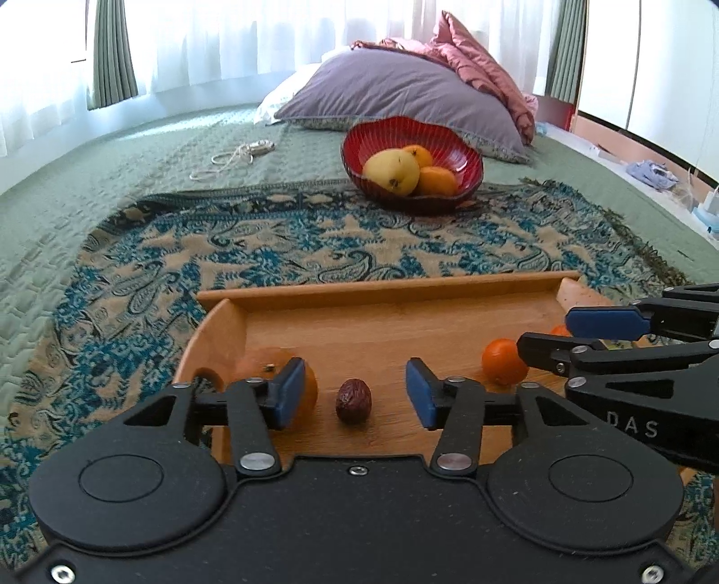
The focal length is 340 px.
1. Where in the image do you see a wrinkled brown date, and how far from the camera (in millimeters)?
(353, 400), 194 millimetres
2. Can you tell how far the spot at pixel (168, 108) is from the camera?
I'd estimate 1280 millimetres.
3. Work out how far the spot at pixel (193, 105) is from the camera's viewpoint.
It's roughly 1300 millimetres from the lens.
